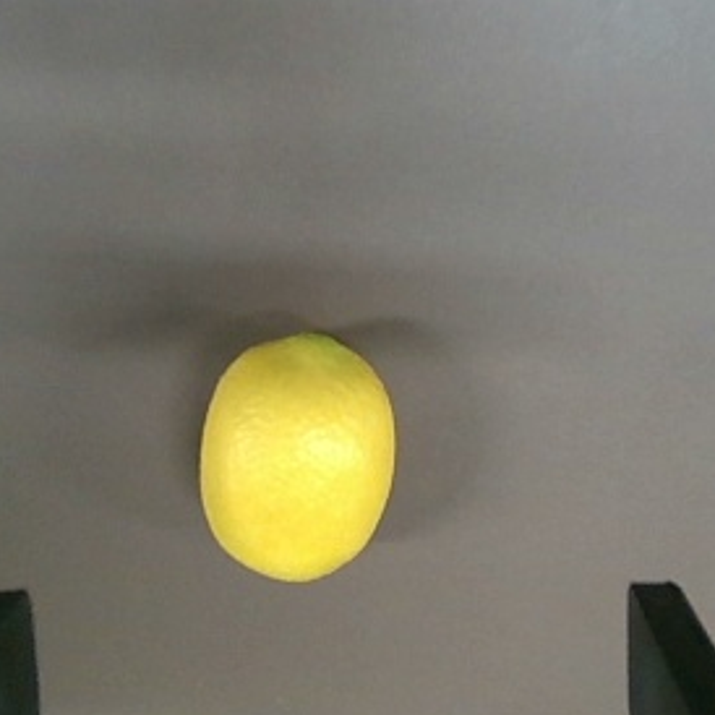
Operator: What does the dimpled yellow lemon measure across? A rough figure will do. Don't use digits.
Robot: five centimetres
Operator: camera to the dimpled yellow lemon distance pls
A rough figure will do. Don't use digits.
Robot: twenty-eight centimetres
